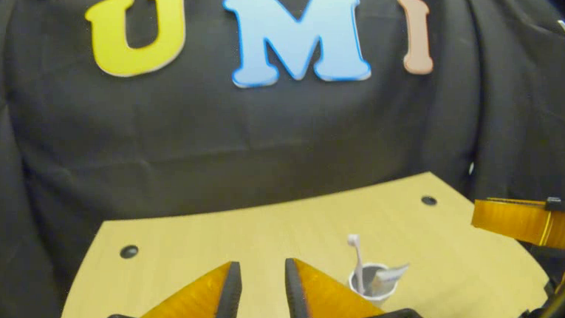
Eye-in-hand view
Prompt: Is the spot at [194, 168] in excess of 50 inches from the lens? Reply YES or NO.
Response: NO

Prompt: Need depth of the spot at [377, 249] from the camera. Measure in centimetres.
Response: 49.6 centimetres from the camera.

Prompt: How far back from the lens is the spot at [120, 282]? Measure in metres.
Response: About 0.390 metres.

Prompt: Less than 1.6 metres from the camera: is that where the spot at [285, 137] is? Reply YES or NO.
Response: YES

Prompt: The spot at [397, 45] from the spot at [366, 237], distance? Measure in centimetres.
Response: roughly 69.1 centimetres

